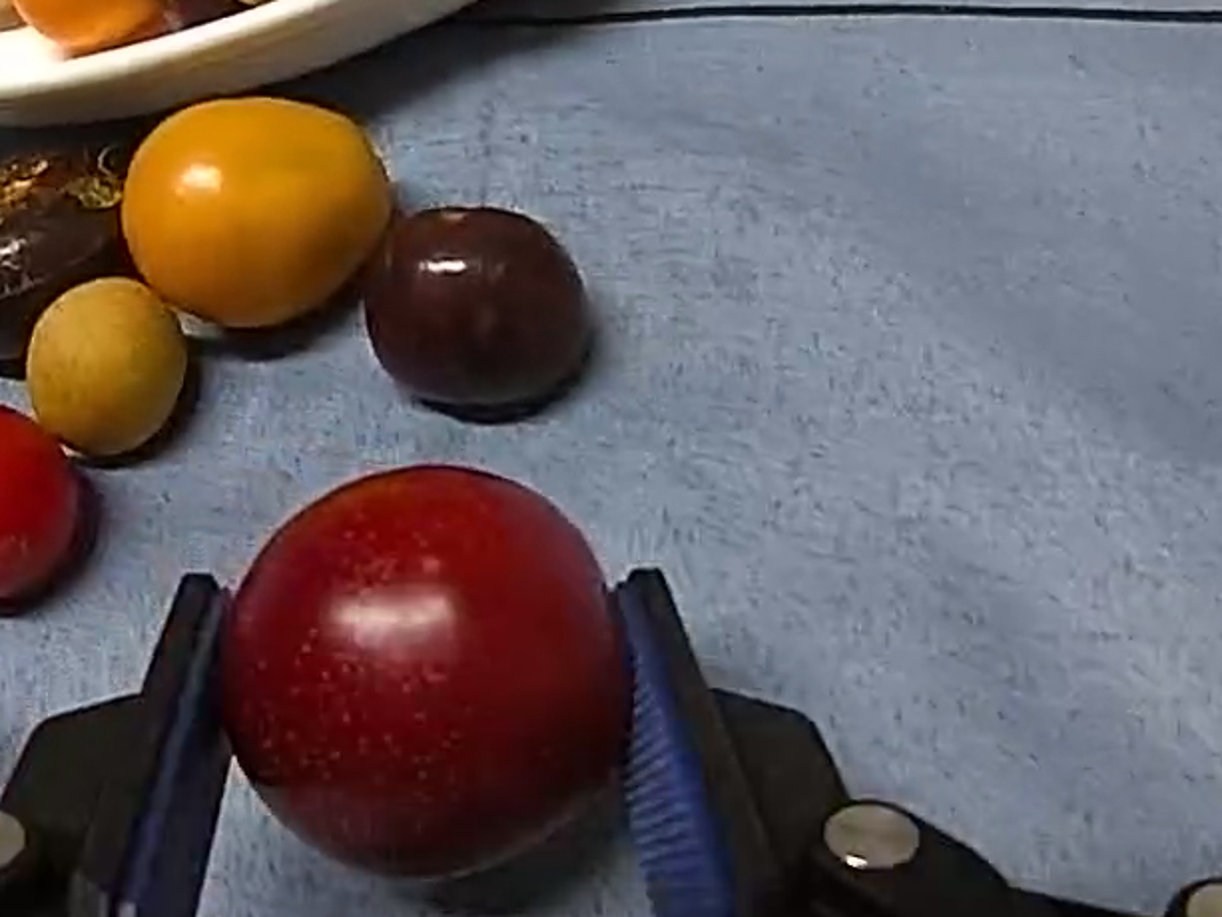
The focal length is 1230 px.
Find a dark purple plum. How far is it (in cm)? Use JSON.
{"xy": [473, 309], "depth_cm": 16.7}
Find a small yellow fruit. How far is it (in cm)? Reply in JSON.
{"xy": [104, 365], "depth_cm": 18.0}
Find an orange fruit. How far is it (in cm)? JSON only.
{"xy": [254, 210], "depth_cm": 18.1}
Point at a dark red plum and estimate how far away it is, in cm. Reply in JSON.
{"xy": [423, 668], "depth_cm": 9.7}
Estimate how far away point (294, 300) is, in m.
0.187
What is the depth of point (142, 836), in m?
0.079
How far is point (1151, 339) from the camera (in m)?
0.152
